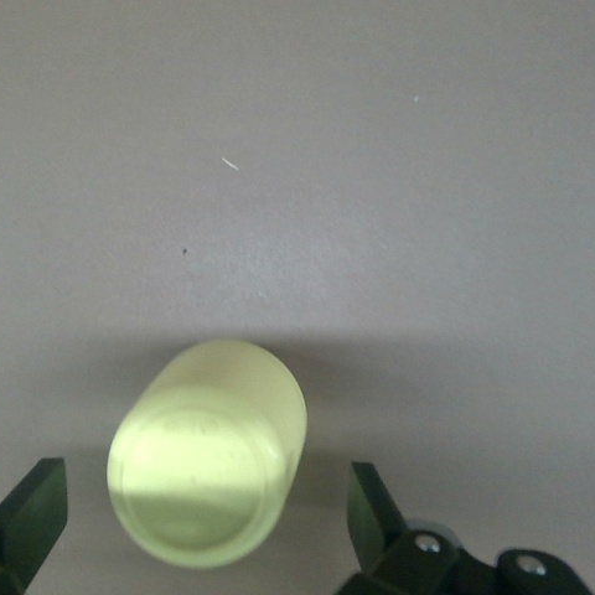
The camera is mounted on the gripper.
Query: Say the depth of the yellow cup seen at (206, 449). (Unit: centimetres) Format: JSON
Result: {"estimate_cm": 14.2}
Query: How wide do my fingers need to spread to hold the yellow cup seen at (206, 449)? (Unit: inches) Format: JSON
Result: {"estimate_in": 2.2}
